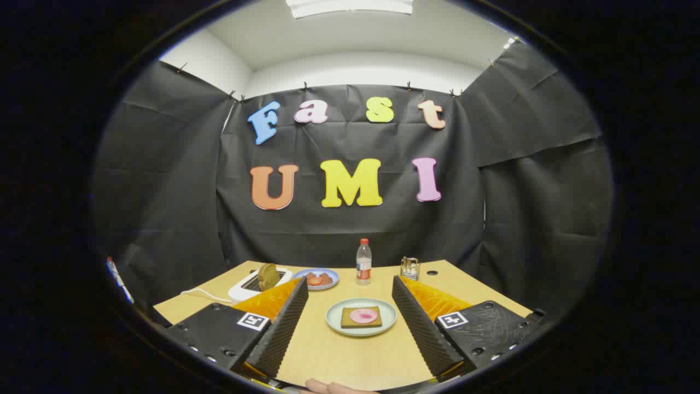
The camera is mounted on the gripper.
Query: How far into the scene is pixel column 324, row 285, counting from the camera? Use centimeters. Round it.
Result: 64 cm
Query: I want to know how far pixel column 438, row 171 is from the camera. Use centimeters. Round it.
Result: 102 cm
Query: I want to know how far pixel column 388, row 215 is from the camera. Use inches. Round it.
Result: 40 in
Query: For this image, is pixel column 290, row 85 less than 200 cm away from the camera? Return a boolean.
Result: True
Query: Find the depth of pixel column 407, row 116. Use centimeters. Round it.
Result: 104 cm
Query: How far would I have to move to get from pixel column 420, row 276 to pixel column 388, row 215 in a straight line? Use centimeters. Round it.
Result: 45 cm
